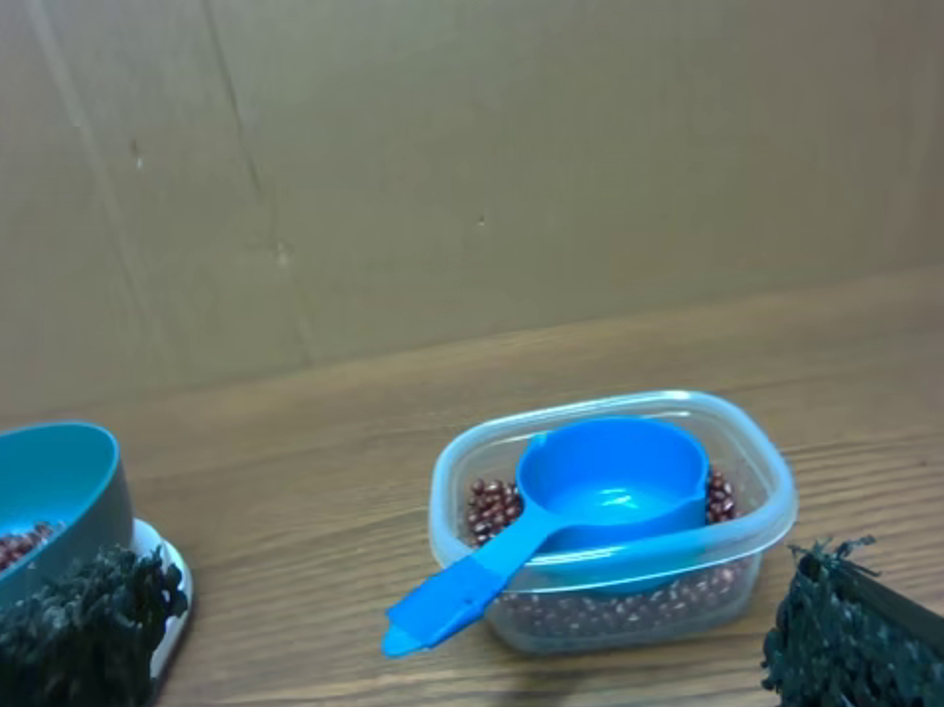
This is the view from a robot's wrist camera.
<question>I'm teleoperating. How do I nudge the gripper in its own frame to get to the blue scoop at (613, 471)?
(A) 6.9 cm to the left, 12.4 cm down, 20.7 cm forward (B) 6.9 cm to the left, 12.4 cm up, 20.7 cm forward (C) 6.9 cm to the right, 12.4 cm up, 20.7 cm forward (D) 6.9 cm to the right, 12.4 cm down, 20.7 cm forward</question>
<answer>(D) 6.9 cm to the right, 12.4 cm down, 20.7 cm forward</answer>
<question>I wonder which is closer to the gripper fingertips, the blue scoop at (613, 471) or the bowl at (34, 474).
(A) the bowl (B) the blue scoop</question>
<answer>(B) the blue scoop</answer>
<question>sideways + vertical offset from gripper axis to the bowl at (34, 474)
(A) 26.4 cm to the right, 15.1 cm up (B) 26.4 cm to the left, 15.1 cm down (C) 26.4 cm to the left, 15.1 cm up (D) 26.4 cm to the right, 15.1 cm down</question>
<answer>(B) 26.4 cm to the left, 15.1 cm down</answer>
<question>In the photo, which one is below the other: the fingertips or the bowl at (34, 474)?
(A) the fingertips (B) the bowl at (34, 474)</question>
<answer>(A) the fingertips</answer>
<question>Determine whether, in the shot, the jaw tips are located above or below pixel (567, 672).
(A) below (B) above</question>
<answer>(B) above</answer>
